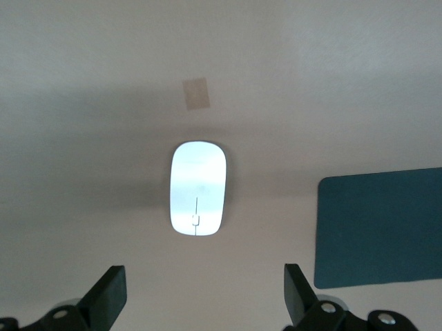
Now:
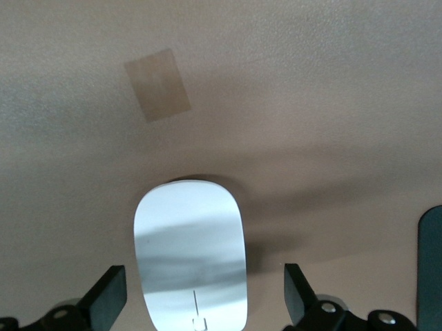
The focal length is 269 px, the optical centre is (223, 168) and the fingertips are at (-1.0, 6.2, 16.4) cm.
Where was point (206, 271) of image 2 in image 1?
[204, 190]
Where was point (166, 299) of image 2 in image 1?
[181, 201]
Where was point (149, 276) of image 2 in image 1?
[175, 188]
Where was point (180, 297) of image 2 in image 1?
[189, 203]
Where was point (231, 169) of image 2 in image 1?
[225, 139]
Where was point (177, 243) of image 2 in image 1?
[191, 173]
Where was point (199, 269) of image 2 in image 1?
[201, 187]
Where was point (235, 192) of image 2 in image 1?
[225, 152]
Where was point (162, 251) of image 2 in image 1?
[184, 175]
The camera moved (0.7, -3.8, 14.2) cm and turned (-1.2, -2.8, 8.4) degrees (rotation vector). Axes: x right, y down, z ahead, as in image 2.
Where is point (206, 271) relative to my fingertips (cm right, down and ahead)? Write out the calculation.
In image 1: (204, 190)
Lens distortion: small
With the camera's turn undone = (204, 190) rotated by (1.2, 2.8, -8.4) degrees = (220, 186)
Parallax in y = 186 - 271 = -85 px
Pixels from centre = 186 - 168 = 18 px
Depth = (focal length * move down - pixels from centre * move ahead) / parallax = (269 * (-3.8) - 18 * 14.2) / (-85) = (-1022.2 - 255.6) / (-85) = -1277.8 / (-85) = 15.0 cm
Right of the camera = (x - centre x) * depth / focal length = (206 - 223) * 15.0 / 269 = -0.9 cm
Down from the camera = (y - centre y) * depth / focal length = (271 - 168) * 15.0 / 269 = 5.7 cm
From the fingertips = (right, down, depth) - fingertips = (-0.9, 5.7, 15.0) - (-1.0, 6.2, 16.4) = (0.1, -0.5, -1.4) cm
Between the fingers? yes
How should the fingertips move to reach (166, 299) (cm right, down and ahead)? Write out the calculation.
In image 1: (181, 201)
Lens distortion: small
With the camera's turn undone = (181, 201) rotated by (1.2, 2.8, -8.4) degrees = (199, 200)
Parallax in y = 200 - 299 = -99 px
Pixels from centre = 200 - 168 = 32 px
Depth = (focal length * move down - pixels from centre * move ahead) / parallax = (269 * (-3.8) - 32 * 14.2) / (-99) = (-1022.2 - 454.4) / (-99) = -1476.6 / (-99) = 14.9 cm
Right of the camera = (x - centre x) * depth / focal length = (166 - 223) * 14.9 / 269 = -3.2 cm
Down from the camera = (y - centre y) * depth / focal length = (299 - 168) * 14.9 / 269 = 7.3 cm
From the fingertips = (right, down, depth) - fingertips = (-3.2, 7.3, 14.9) - (-1.0, 6.2, 16.4) = (-2.2, 1.1, -1.5) cm
Between the fingers? maybe
